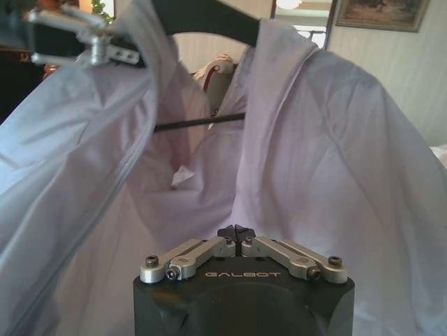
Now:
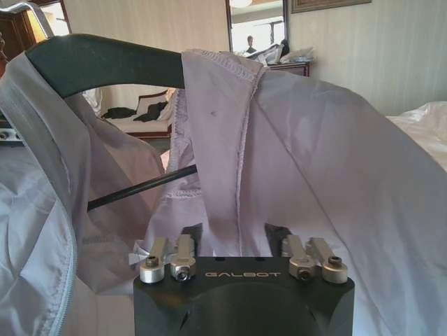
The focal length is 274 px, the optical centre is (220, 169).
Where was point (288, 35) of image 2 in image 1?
[326, 47]
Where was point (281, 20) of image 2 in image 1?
[323, 31]
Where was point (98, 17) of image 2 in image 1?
out of view
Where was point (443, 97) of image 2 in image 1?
out of view
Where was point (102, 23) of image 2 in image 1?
out of view
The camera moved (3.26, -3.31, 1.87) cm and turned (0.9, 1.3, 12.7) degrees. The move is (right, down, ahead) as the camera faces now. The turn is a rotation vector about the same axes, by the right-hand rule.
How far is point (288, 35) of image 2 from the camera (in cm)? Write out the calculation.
Match in image 1: (326, 47)
Lens distortion: small
Corrected for the turn = (326, 47) rotated by (-0.9, -1.3, -12.7) degrees = (290, 34)
Shift in x = 290 - 288 = 2 px, too small to triangulate
Depth ≈ 317.8 cm
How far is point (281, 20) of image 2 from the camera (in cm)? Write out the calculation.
Match in image 1: (323, 31)
Lens distortion: small
Corrected for the turn = (323, 31) rotated by (-0.9, -1.3, -12.7) degrees = (283, 19)
Shift in x = 283 - 281 = 2 px, too small to triangulate
Depth ≈ 313.0 cm
